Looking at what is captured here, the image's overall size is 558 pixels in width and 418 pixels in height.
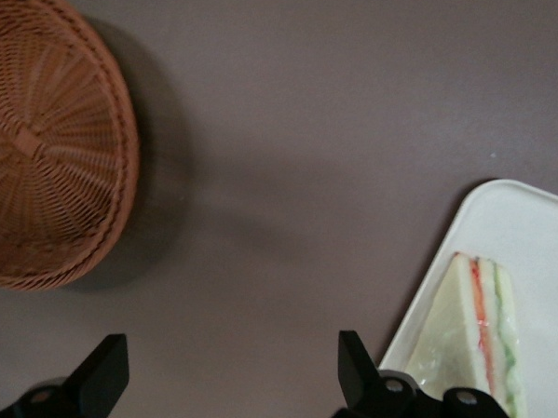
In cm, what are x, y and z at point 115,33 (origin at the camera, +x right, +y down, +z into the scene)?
(-16.0, -17.3, 35.6)

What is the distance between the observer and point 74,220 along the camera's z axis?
38.6cm

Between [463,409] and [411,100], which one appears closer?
[463,409]

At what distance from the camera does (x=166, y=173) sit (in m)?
0.37

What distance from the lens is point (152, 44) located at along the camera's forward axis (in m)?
0.35

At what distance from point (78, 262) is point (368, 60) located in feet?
1.07

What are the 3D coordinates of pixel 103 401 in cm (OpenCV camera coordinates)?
(-5.9, 6.5, 12.1)

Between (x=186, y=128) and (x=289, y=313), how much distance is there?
0.21 meters

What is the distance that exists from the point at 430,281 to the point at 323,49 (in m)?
0.23

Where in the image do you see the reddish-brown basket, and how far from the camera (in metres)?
(46, 145), 0.379 metres

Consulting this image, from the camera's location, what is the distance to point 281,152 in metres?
0.35

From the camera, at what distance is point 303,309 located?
0.37 metres

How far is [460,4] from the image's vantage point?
297 millimetres

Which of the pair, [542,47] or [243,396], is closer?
[542,47]

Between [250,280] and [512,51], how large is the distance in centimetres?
31.2

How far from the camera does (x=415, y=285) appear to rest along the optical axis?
0.34 meters

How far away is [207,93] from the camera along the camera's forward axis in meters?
0.35

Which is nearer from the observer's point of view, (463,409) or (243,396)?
(463,409)
